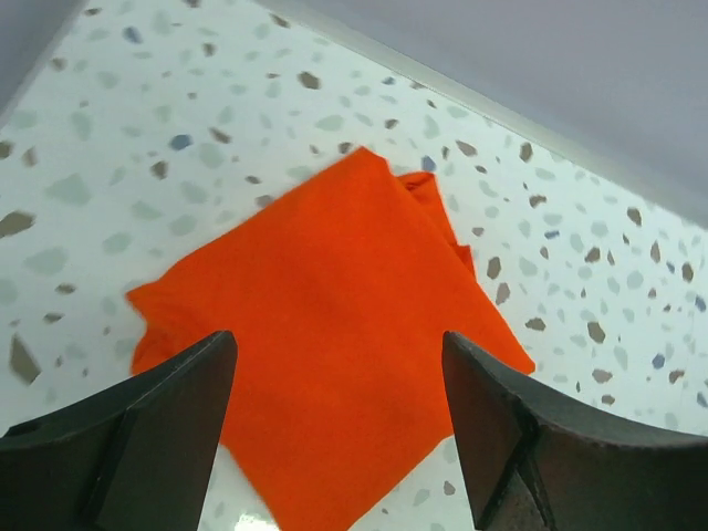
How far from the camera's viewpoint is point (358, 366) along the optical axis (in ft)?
1.01

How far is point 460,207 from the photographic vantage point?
372 millimetres

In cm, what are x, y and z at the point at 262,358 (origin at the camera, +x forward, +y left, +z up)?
(29.4, 6.7, -6.1)

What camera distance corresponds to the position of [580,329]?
37.9 cm

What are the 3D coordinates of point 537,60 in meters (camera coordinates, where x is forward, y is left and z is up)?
(0.361, -0.149, 0.177)

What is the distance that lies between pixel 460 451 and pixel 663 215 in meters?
0.42

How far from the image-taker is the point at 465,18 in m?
0.35

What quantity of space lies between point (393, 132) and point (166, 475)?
32.8cm

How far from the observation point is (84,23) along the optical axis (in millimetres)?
324

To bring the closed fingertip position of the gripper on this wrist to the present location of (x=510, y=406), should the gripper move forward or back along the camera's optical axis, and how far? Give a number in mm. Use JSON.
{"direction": "back", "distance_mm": 63}

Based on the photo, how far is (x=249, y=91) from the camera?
13.59 inches

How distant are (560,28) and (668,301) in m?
0.27

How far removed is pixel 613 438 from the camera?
6.2cm

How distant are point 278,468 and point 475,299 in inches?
7.36

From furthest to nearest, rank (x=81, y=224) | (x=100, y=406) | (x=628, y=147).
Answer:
(x=628, y=147)
(x=81, y=224)
(x=100, y=406)

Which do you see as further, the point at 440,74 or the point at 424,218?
the point at 440,74

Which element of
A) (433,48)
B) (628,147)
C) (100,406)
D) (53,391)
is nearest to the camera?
(100,406)

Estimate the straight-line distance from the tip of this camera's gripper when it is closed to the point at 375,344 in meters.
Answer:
0.17

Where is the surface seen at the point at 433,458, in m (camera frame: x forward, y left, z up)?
(0.326, -0.055, -0.144)

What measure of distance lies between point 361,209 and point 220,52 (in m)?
0.17

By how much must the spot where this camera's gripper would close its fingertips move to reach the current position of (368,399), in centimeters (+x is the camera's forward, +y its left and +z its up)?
(15.9, -1.4, -6.9)

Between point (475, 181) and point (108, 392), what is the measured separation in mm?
344

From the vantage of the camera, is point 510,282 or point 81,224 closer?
point 81,224

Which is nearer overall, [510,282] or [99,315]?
[99,315]

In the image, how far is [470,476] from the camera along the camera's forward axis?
0.373 feet

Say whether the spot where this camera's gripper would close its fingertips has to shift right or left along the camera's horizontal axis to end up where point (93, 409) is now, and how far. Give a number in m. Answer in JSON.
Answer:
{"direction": "left", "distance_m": 0.042}

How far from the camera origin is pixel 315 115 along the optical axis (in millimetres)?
355
